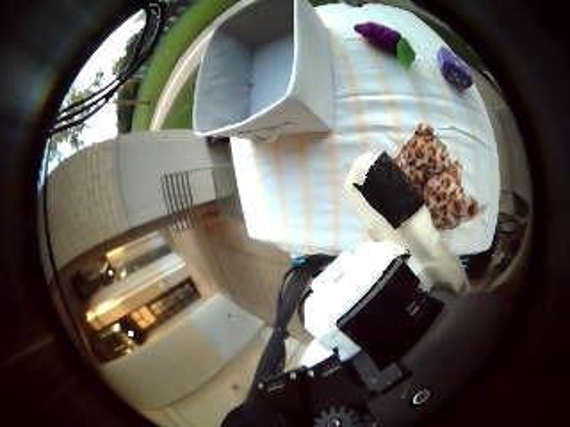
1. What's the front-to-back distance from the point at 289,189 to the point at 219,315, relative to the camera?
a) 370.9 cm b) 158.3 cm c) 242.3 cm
c
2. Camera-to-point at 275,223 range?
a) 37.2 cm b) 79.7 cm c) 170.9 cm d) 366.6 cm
a
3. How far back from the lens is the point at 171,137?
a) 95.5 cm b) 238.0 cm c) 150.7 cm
a
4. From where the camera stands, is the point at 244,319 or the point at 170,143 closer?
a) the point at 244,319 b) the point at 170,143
b
